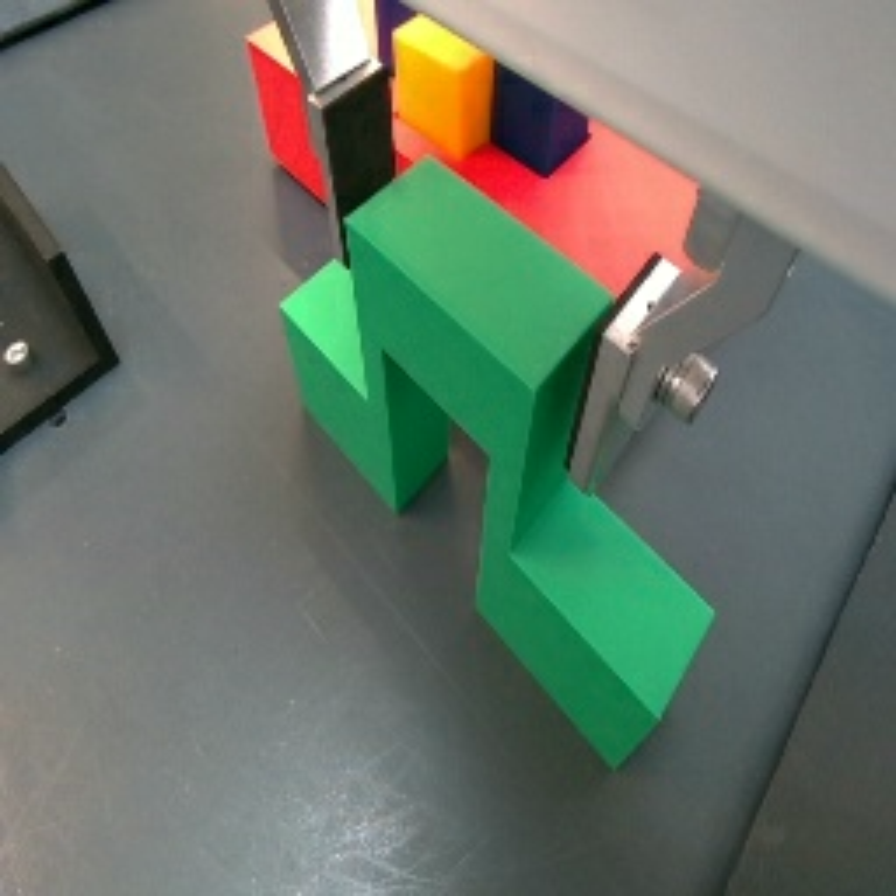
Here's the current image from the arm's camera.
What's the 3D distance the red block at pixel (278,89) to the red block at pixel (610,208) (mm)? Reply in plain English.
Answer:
I get 174 mm.
